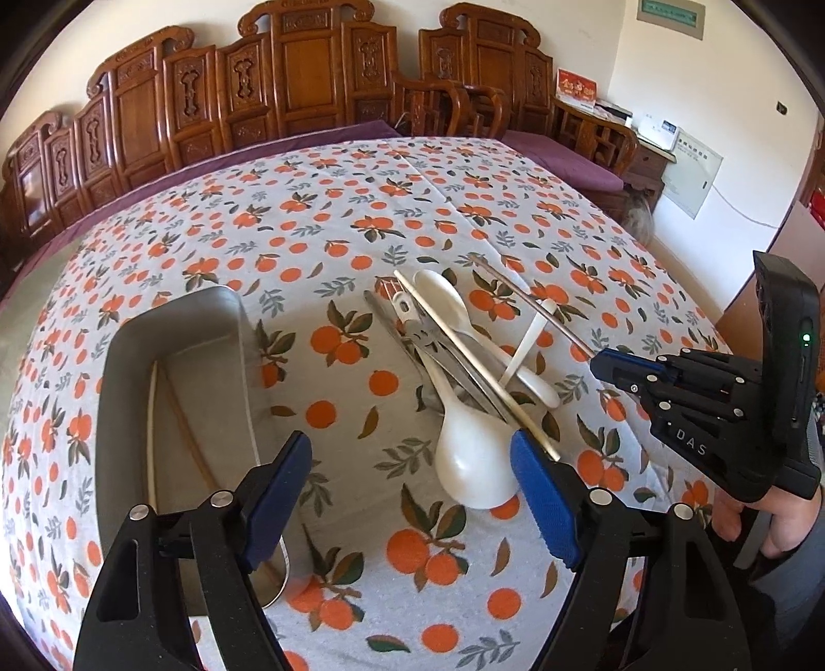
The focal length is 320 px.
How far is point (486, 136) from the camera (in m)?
0.735
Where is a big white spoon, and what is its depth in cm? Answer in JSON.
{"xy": [474, 469], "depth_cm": 16.7}
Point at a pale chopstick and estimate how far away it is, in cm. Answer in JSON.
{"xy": [525, 420], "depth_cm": 20.0}
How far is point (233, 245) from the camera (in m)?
0.315
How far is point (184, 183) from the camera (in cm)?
45.1
